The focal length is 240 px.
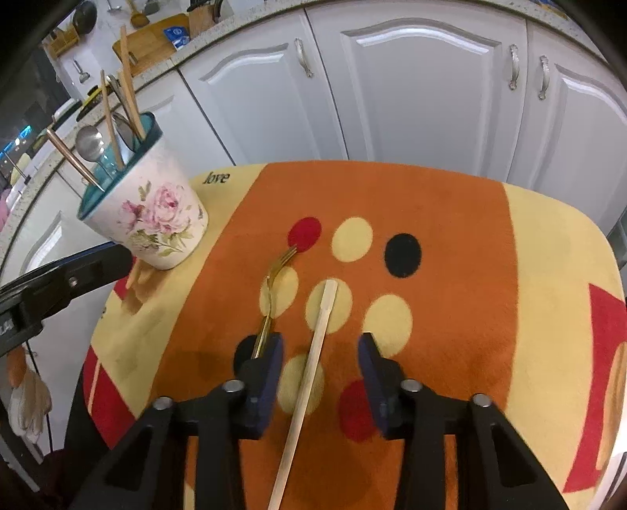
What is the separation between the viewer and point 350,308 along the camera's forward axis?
0.153 meters

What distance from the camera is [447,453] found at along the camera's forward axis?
0.305 ft

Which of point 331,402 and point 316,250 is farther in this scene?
point 316,250

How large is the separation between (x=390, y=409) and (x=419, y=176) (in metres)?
0.199

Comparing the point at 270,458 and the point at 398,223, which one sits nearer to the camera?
the point at 270,458

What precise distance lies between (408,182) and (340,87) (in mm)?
422

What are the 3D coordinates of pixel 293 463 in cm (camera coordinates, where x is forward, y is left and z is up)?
(11.3, 1.3, -10.9)

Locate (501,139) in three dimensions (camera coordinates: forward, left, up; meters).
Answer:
(0.351, -0.415, 0.313)

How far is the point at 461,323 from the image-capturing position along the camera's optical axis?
127 millimetres

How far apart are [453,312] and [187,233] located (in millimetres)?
238

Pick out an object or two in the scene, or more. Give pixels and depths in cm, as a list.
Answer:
- gold fork [280, 263]: 18.4 cm
- pale wooden stick [313, 353]: 14.3 cm

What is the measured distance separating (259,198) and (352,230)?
0.370 ft

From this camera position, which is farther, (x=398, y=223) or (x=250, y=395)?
(x=398, y=223)

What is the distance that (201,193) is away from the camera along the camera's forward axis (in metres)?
0.284

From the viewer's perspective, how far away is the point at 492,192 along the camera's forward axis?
164 millimetres

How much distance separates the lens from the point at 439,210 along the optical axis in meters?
0.170

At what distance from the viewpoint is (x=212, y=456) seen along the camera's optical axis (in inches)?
1.82

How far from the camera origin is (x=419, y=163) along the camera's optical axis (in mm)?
535
